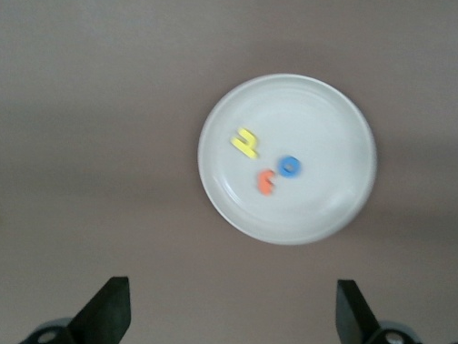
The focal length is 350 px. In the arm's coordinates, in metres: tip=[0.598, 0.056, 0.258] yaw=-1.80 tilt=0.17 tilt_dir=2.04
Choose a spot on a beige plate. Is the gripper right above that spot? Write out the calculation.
Beige plate: pixel (330, 176)
Where the gripper would land: (275, 160)
Gap right in the image ≈ 0.065 m
Gap up in the image ≈ -0.017 m
Image right, in the arm's axes = (cos(yaw), sin(yaw)) = (cos(-1.80), sin(-1.80)) = (-0.227, -0.974)
Image up, in the arm's axes = (-sin(yaw), cos(yaw)) = (0.974, -0.227)
Move = gap right × image right + gap up × image up = 0.065 × (-0.227, -0.974) + (-0.017) × (0.974, -0.227) = (-0.031, -0.059) m
Target = tip + move = (0.598, 0.056) + (-0.031, -0.059) = (0.567, -0.003) m
Distance to move = √((-0.031)² + (-0.059)²) = 0.067 m
Lined up (within 0.02 m)? 0.067 ≥ 0.02, so no
